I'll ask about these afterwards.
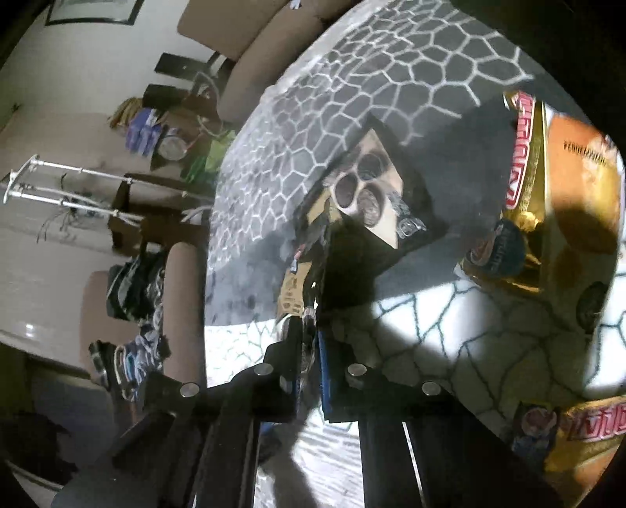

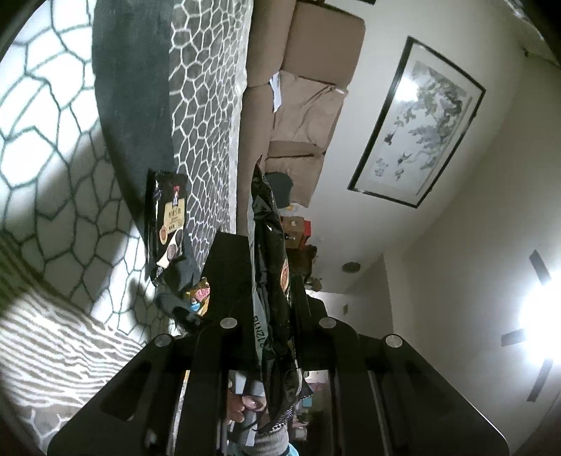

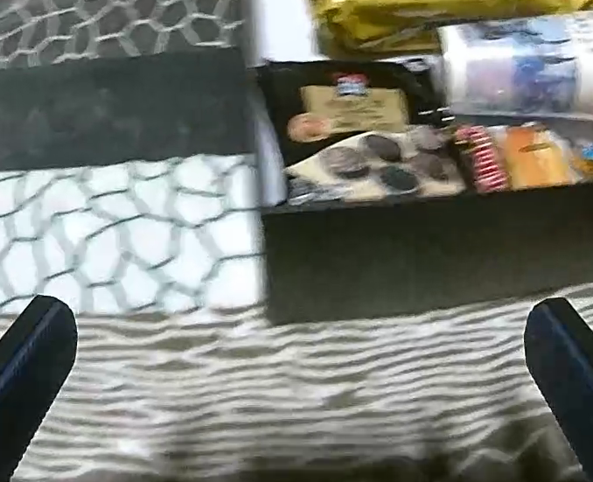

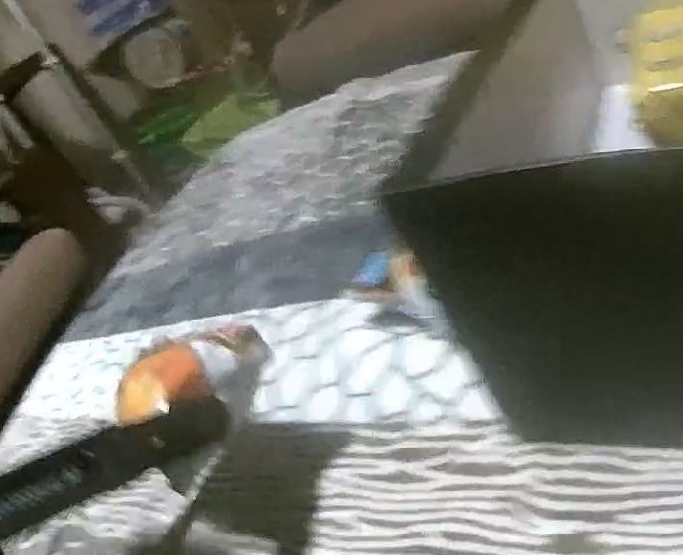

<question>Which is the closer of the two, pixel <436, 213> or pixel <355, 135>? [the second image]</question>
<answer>pixel <355, 135></answer>
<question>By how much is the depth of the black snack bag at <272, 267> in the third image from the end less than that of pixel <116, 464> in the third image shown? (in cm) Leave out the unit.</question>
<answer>15.2</answer>
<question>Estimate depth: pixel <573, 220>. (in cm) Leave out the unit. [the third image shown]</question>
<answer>21.2</answer>
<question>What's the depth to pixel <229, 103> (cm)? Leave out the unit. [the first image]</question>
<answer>82.0</answer>
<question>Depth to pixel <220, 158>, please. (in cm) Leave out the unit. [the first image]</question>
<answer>118.2</answer>
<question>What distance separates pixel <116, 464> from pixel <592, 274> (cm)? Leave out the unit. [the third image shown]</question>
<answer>26.8</answer>
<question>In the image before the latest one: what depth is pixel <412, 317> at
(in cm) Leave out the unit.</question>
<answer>27.6</answer>
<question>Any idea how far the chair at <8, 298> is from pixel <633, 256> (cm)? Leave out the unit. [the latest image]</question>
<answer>107.7</answer>
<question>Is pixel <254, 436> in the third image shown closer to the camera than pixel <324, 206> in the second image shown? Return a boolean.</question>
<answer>True</answer>
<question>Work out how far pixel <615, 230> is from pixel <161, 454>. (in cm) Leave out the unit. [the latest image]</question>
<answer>13.2</answer>
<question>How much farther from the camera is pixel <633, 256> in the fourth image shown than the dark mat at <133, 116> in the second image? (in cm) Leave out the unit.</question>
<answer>3.9</answer>
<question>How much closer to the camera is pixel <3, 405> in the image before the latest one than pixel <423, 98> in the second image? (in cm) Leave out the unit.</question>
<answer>122.0</answer>
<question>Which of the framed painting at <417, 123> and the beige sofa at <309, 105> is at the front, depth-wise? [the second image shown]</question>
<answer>beige sofa</answer>
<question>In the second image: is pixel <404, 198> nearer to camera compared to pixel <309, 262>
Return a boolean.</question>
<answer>True</answer>
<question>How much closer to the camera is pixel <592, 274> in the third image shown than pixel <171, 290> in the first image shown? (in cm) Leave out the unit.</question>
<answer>51.2</answer>
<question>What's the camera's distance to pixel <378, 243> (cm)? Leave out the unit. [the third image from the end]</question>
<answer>283.7</answer>
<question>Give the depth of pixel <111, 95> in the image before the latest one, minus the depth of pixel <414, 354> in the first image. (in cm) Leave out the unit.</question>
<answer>22.0</answer>
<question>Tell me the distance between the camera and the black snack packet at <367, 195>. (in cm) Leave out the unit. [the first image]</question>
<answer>13.6</answer>
